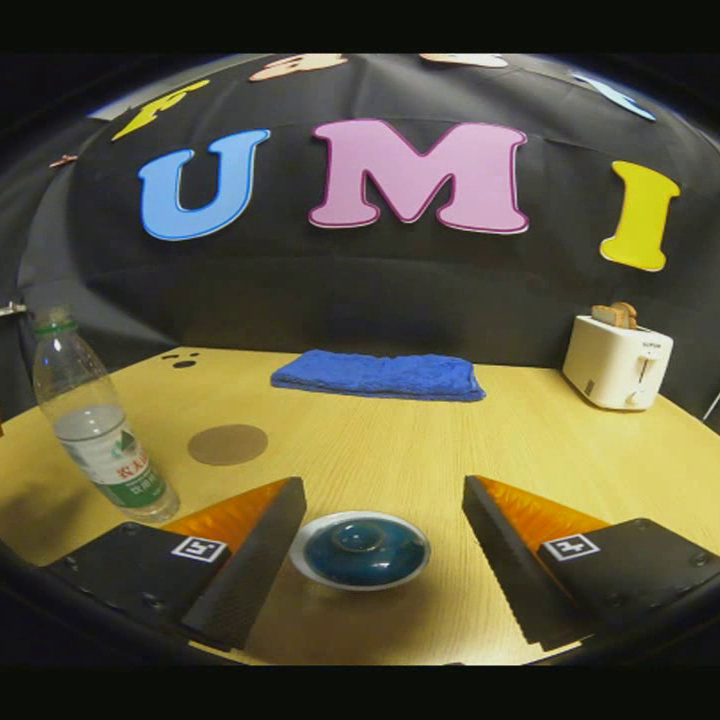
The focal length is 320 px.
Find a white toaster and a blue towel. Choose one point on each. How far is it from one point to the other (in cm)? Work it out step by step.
White toaster: pixel (615, 361), depth ≈ 42.3 cm
Blue towel: pixel (419, 376), depth ≈ 55.3 cm
Offset in the image plane ≈ 31.6 cm
Depth offset = 55.3 - 42.3 = 13.0 cm
Straight-line distance = √(offset in the image plane² + depth offset²) = √(31.6² + 13.0²) = 34.2 cm
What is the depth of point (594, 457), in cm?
32.6
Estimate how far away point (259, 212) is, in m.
0.535
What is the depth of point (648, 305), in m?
0.532
